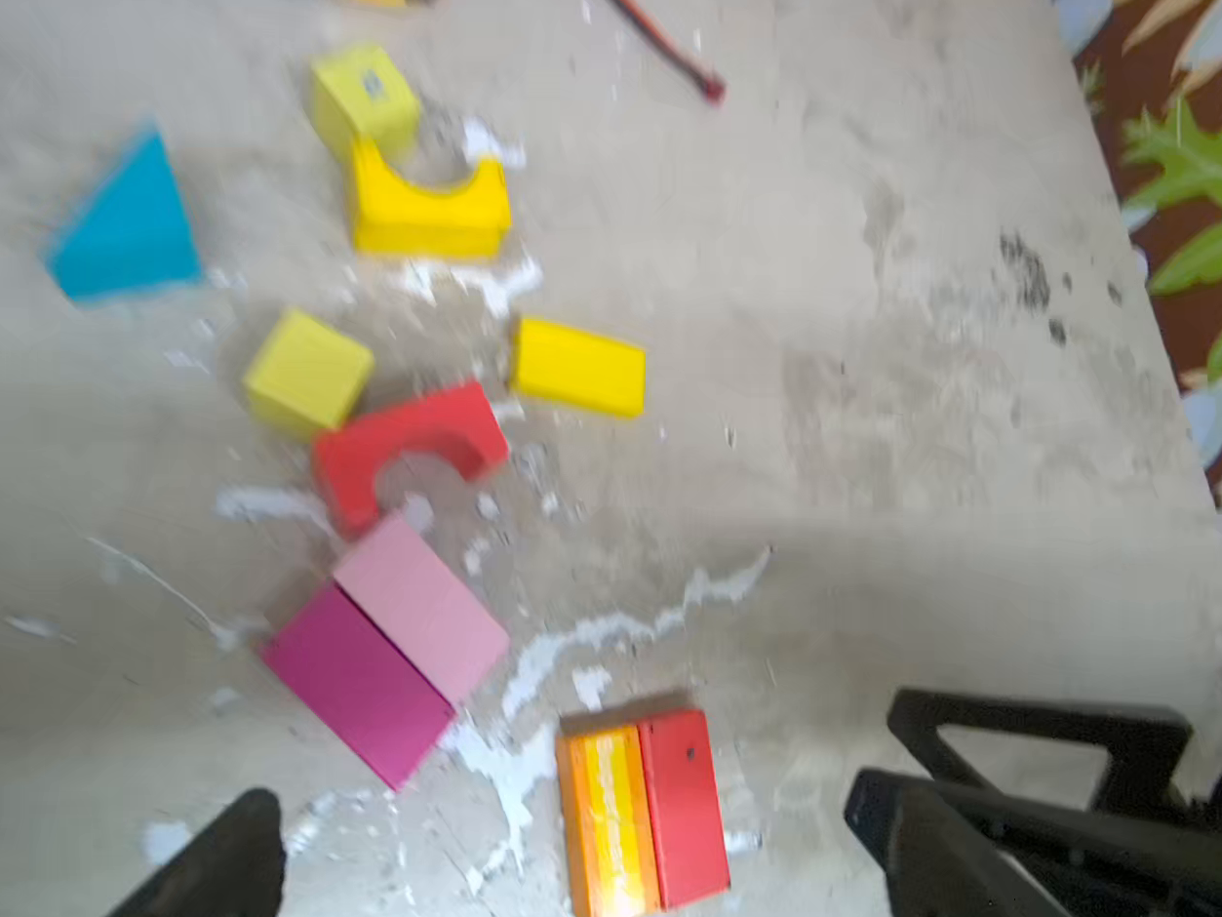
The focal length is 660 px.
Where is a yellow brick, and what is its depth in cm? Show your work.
Pixel: (576, 369)
Edges: (513, 351), (646, 387)
Size in the image = sqrt((646 - 513)^2 + (387 - 351)^2) = 138 px
True size ≈ 6.0 cm
Distance = focal length * true size / size in the image = 660 * 6.0 / 138 = 28.7 cm
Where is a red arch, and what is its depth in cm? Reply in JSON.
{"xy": [411, 437], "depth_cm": 22.9}
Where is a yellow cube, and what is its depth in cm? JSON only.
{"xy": [309, 375], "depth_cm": 21.7}
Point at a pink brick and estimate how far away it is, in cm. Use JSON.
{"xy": [420, 612], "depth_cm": 22.7}
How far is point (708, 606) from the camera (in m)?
0.290
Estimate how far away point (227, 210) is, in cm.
24.9
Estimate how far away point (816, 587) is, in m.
0.316
